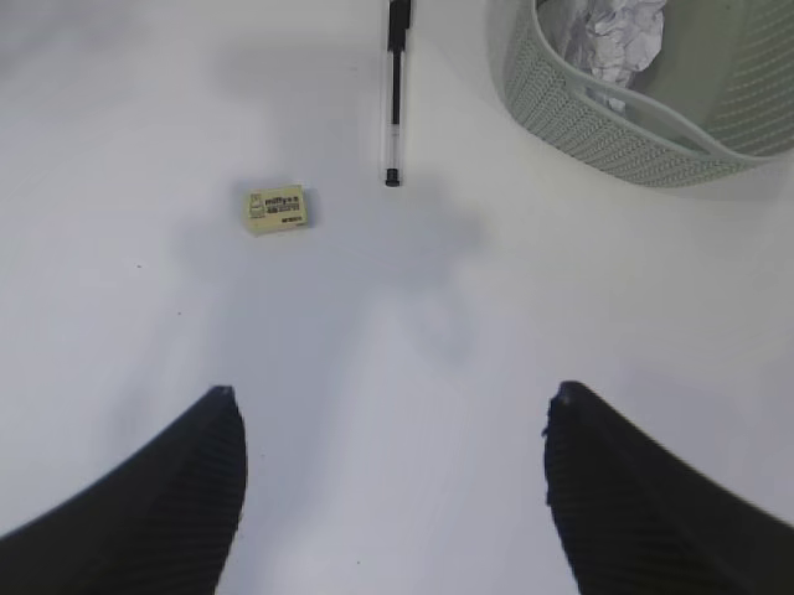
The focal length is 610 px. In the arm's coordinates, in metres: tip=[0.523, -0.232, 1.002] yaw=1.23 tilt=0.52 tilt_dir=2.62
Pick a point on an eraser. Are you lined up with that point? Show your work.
Eraser: at (271, 210)
Going straight down, the gripper lands at: (346, 354)
Error right in the image ≈ -0.042 m
Error up in the image ≈ 0.079 m
Image right, in the arm's axes = (cos(yaw), sin(yaw)) = (cos(1.23), sin(1.23)) = (0.334, 0.942)
Image up, in the arm's axes = (-sin(yaw), cos(yaw)) = (-0.942, 0.334)
Move = error right × image right + error up × image up = -0.042 × (0.334, 0.942) + 0.079 × (-0.942, 0.334) = (-0.088, -0.013) m
New position = tip + move = (0.523, -0.232) + (-0.088, -0.013) = (0.435, -0.245) m
Distance to move = √((-0.088)² + (-0.013)²) = 0.089 m
Lined up (within 0.02 m)? 0.089 ≥ 0.02, so no
